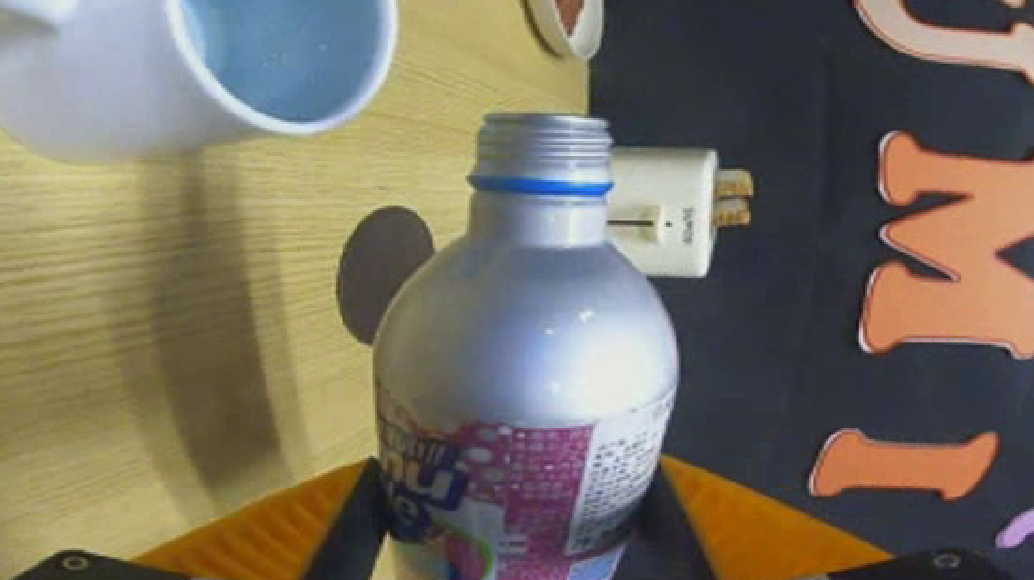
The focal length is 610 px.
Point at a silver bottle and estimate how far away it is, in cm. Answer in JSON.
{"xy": [524, 383], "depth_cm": 10.5}
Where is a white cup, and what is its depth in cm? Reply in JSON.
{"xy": [162, 36], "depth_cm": 10.2}
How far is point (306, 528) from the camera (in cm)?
10.8
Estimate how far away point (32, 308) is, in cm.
13.9
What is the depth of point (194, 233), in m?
0.21
